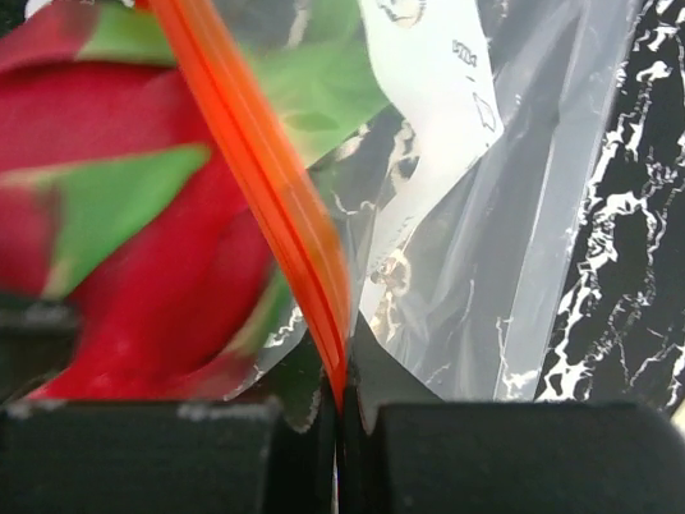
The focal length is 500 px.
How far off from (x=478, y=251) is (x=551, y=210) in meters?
0.051

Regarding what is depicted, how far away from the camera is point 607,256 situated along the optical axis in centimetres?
30.6

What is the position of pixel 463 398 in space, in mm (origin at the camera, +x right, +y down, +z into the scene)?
(73, 85, 303)

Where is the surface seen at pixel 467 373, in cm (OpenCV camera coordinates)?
(7.4, 7.0, 29.9)

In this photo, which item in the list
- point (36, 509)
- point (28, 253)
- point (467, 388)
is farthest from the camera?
point (467, 388)

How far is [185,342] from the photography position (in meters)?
0.096

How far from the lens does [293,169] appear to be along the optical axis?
0.300 feet

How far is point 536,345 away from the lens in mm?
308

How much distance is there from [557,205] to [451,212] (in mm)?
68

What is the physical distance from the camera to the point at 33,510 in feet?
0.099

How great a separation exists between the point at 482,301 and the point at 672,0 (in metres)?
0.201

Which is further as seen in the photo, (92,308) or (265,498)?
(92,308)

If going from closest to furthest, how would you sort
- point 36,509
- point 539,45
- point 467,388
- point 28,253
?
point 36,509 → point 28,253 → point 539,45 → point 467,388

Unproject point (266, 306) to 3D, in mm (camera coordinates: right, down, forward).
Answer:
(-16, 10, 106)

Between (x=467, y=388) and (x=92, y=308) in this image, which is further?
(x=467, y=388)

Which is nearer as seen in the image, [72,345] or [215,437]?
[215,437]

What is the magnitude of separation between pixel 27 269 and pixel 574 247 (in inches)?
11.50

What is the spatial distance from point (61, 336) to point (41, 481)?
48 mm

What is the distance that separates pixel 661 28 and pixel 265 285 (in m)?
0.297

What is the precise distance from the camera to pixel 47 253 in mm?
74

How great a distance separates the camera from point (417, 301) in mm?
278

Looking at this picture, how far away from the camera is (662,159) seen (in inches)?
11.82

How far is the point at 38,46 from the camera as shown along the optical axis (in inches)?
3.43
